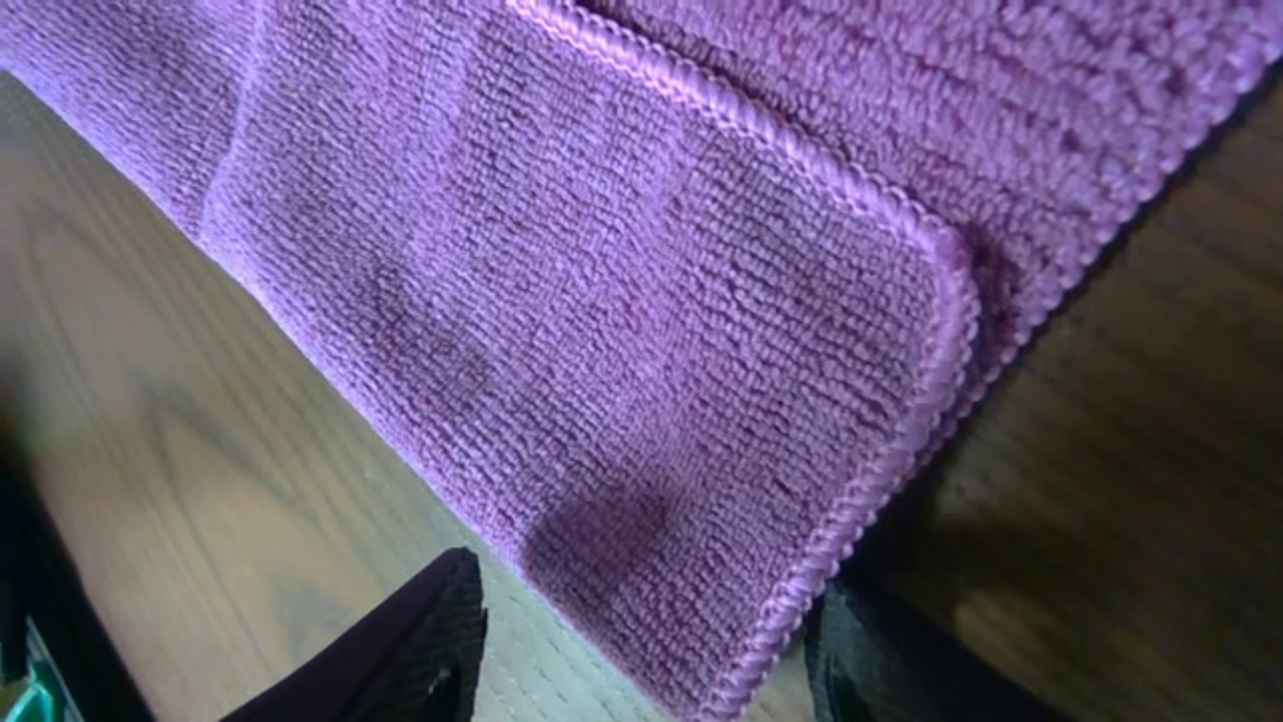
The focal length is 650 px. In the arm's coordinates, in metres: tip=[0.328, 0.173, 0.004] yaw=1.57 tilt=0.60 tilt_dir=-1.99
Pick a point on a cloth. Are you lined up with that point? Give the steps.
Cloth: pixel (662, 301)
Spot straight below the gripper: (652, 581)
Error right in the picture ≈ -0.001 m
Error up in the picture ≈ 0.043 m
Picture right, in the arm's axes = (cos(yaw), sin(yaw)) = (cos(1.57), sin(1.57)) = (0.001, 1.000)
Picture up, in the arm's axes = (-sin(yaw), cos(yaw)) = (-1.000, 0.001)
Move = error right × picture right + error up × picture up = -0.001 × (0.001, 1.000) + 0.043 × (-1.000, 0.001) = (-0.043, -0.001) m
Target = tip + move = (0.328, 0.173) + (-0.043, -0.001) = (0.285, 0.172) m
Length of the move = √((-0.043)² + (-0.001)²) = 0.043 m
Lined up (within 0.02 m)? 0.043 ≥ 0.02, so no
